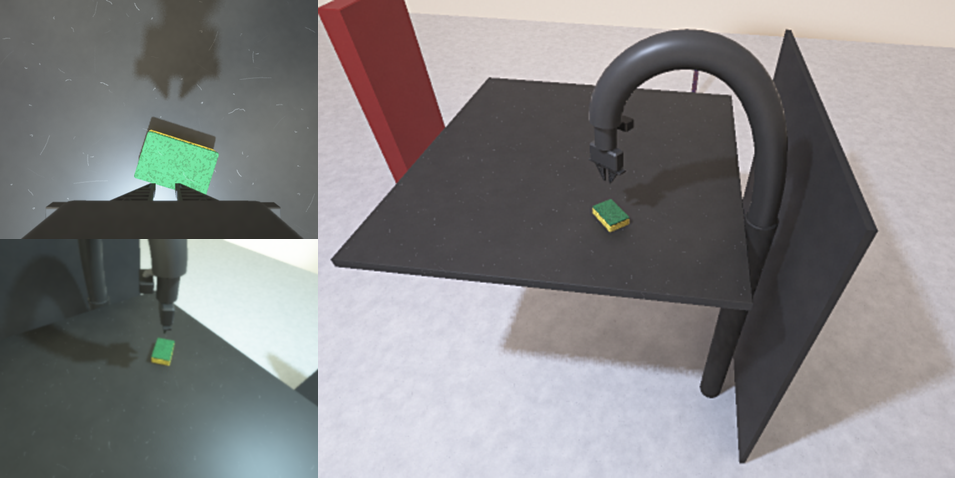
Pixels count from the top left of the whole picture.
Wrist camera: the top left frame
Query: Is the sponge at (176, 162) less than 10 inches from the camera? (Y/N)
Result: Y
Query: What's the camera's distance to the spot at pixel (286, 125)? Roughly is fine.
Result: 9 inches
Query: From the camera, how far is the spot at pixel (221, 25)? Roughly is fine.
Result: 9 inches
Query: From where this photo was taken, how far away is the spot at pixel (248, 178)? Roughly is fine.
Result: 10 inches
